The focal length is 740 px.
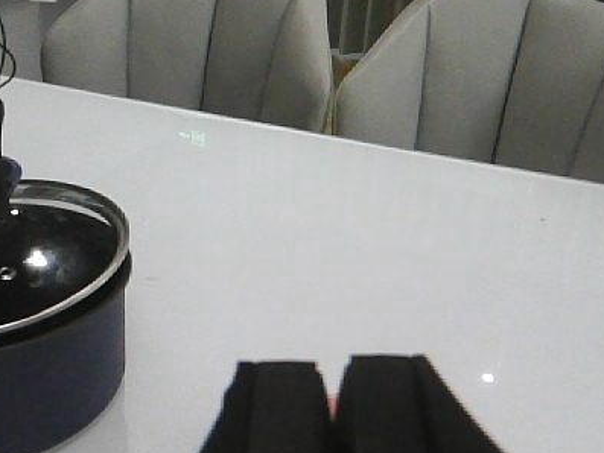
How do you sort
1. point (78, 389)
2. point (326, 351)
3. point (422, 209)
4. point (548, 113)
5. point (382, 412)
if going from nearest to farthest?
point (382, 412) → point (78, 389) → point (326, 351) → point (422, 209) → point (548, 113)

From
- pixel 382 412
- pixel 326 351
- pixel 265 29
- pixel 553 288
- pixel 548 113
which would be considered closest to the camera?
pixel 382 412

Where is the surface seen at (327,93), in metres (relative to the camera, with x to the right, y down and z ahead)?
(0.038, -0.195, 1.087)

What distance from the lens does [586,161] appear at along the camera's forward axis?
1046mm

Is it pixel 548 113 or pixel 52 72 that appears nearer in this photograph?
pixel 548 113

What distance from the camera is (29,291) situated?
42.5 cm

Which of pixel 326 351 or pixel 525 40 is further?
pixel 525 40

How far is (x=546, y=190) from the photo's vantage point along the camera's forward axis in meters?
0.817

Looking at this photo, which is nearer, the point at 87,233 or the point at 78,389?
the point at 78,389

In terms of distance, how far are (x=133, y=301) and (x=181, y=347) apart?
70 millimetres

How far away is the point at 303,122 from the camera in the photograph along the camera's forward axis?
111.6 centimetres

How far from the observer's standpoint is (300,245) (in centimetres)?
67.9

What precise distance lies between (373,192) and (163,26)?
601 mm

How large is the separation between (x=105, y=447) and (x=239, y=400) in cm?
36.5

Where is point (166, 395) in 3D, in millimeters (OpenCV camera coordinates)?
(-88, 110, 492)

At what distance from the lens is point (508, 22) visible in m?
1.110

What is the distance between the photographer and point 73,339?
41.4 cm

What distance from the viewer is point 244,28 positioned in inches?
47.02

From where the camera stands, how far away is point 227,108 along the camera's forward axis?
1.234 meters

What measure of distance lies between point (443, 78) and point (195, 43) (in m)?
0.413

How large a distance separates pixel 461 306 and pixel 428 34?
62.3 cm

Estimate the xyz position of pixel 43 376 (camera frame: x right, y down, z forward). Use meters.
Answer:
(-0.139, 0.081, 0.411)

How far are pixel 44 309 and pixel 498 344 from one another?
1.090 feet
